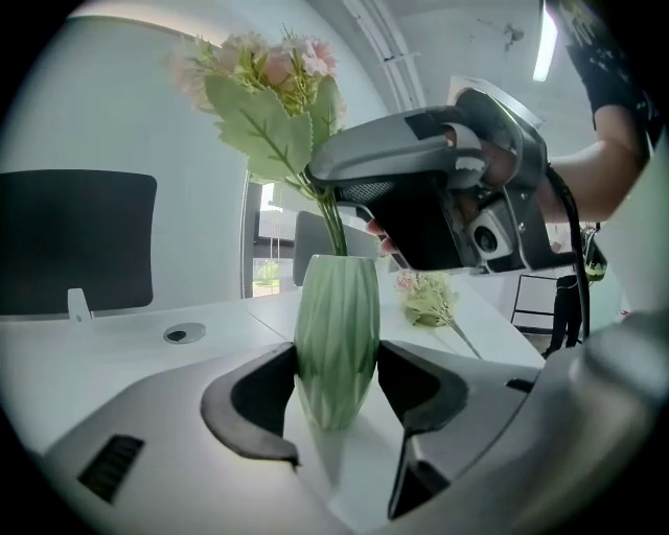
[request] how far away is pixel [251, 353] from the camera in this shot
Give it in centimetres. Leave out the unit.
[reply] 8.3
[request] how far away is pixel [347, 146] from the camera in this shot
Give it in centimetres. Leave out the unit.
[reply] 7.0
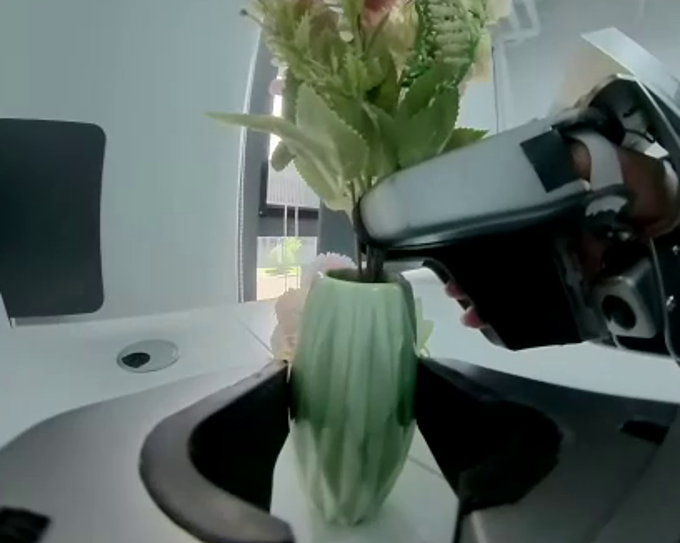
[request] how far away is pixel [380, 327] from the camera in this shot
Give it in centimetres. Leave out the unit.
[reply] 9.1
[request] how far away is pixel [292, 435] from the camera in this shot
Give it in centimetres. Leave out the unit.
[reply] 10.8
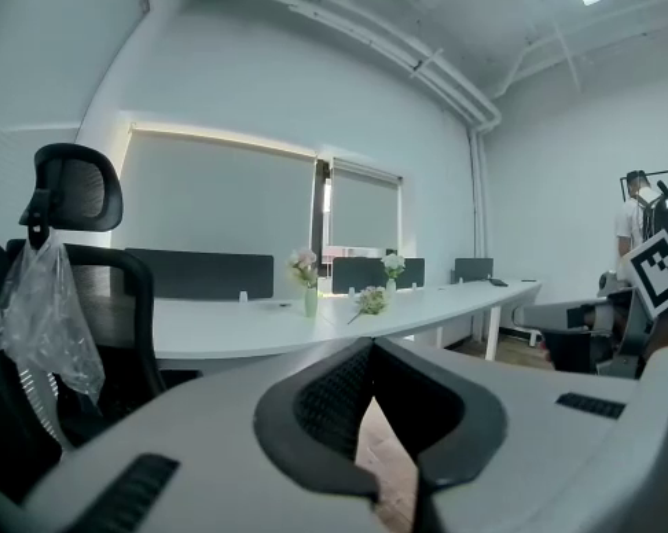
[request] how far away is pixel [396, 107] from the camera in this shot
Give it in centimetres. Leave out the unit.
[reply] 149.8
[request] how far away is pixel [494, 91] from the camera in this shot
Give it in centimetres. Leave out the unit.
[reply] 149.5
